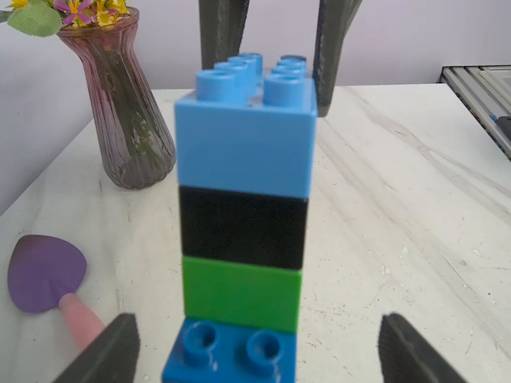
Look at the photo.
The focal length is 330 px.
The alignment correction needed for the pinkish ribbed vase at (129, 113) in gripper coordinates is 17.8 centimeters to the left and 7.0 centimeters down.
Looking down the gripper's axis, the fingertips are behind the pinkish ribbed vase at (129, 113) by 33.9 centimeters.
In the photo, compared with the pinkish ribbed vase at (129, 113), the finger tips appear lower.
